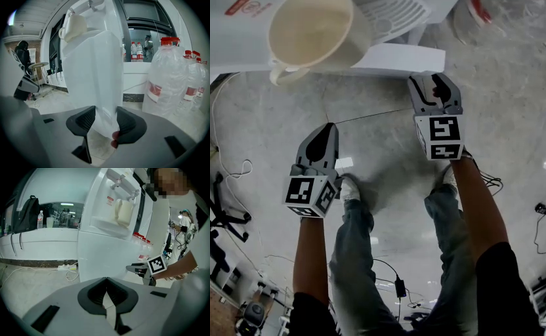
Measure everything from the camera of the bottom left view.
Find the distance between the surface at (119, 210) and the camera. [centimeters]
13.8 cm
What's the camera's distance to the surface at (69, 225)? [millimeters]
452 mm
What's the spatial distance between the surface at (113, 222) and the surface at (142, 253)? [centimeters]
75.8 cm
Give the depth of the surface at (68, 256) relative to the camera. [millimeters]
410 mm
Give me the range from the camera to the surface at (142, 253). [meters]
0.666 m
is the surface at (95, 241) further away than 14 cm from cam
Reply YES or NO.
YES
